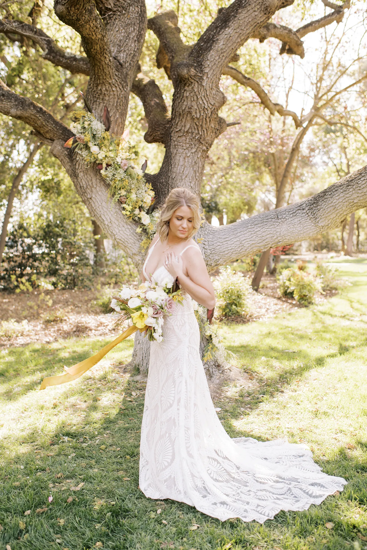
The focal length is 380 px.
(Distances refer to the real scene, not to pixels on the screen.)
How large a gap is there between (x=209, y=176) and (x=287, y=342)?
12889 millimetres

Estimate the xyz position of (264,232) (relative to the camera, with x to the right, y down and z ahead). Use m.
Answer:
(1.10, -0.59, 5.26)

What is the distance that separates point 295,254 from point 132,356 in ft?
89.3

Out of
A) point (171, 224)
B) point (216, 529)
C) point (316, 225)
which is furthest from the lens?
point (316, 225)

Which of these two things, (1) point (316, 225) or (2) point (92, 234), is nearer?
(1) point (316, 225)

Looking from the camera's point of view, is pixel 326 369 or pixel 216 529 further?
pixel 326 369

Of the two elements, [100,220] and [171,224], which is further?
[100,220]

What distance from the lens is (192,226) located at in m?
3.34

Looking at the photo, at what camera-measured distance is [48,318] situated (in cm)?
919

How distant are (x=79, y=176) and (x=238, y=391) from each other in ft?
12.2

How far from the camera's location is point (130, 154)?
532cm

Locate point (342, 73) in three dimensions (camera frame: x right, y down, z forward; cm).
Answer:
(437, -553, 1059)

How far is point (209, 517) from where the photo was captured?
2.87 metres

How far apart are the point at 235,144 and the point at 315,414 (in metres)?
15.6

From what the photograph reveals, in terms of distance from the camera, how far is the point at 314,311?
33.4 ft

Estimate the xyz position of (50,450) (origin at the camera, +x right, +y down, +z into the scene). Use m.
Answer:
(-1.37, 1.80, 3.95)

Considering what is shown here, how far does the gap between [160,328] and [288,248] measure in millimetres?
17284

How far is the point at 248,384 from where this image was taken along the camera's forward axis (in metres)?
5.58

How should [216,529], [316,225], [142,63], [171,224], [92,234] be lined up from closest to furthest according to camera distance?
1. [216,529]
2. [171,224]
3. [316,225]
4. [142,63]
5. [92,234]

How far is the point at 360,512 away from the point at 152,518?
1.52 meters

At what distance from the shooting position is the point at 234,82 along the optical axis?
37.0 feet

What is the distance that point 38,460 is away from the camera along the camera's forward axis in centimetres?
376

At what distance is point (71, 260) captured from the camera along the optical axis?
13.2 meters
